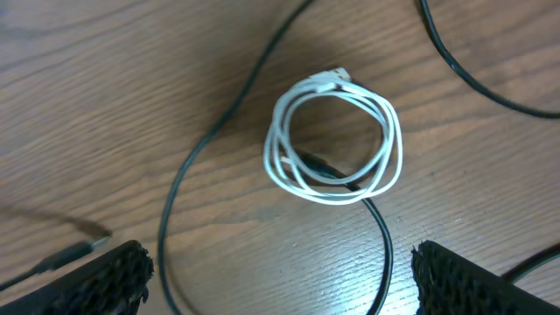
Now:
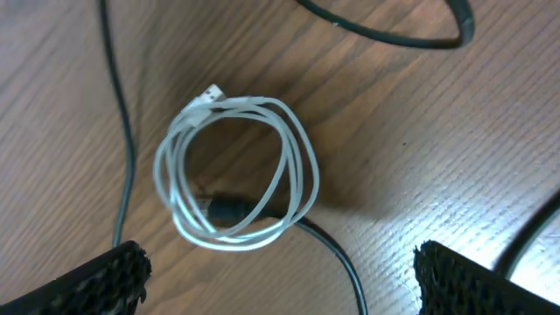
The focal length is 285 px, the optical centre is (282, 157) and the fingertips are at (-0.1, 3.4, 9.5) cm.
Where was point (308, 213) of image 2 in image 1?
[379, 194]
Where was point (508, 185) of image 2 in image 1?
[525, 228]
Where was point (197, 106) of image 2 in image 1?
[325, 78]
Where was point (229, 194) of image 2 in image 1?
[312, 156]
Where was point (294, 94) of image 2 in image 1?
[398, 102]
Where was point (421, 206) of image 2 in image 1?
[459, 220]
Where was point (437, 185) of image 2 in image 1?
[476, 210]
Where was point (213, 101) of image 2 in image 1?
[338, 80]
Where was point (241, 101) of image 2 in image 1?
[358, 90]
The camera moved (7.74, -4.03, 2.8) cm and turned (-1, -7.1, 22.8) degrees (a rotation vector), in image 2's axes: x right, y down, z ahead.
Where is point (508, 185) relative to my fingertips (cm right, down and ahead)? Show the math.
In image 1: (525, 228)
Lens distortion: small
With the camera's turn undone = (525, 228) rotated by (1, 7.1, -22.8) degrees = (602, 112)
Parallax in x = 602 - 508 = 94 px
Pixels from centre = 602 - 282 = 320 px
Depth = (focal length * move right - pixels from centre * move ahead) / parallax = (285 * 7.74 - 320 * 2.8) / 94 = (2205.9 - 896) / 94 = 1309.9 / 94 = 13.9 cm
Right of the camera: about 11.2 cm
Down from the camera: about 1.4 cm
Offset = (right, down, depth) - fingertips = (11.2, 1.4, 13.9) - (-0.1, 3.4, 9.5) = (11.3, -2.0, 4.4) cm
Between the fingers? no
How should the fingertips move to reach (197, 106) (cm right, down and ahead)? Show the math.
In image 1: (325, 78)
Lens distortion: small
With the camera's turn undone = (325, 78) rotated by (1, 7.1, -22.8) degrees = (325, 53)
Parallax in x = 325 - 197 = 128 px
Pixels from centre = 325 - 282 = 43 px
Depth = (focal length * move right - pixels from centre * move ahead) / parallax = (285 * 7.74 - 43 * 2.8) / 128 = (2205.9 - 120.4) / 128 = 2085.5 / 128 = 16.3 cm
Right of the camera = (x - centre x) * depth / focal length = (197 - 282) * 16.3 / 285 = -4.9 cm
Down from the camera = (y - centre y) * depth / focal length = (106 - 157) * 16.3 / 285 = -2.9 cm
Offset = (right, down, depth) - fingertips = (-4.9, -2.9, 16.3) - (-0.1, 3.4, 9.5) = (-4.8, -6.3, 6.8) cm
Between the fingers? no
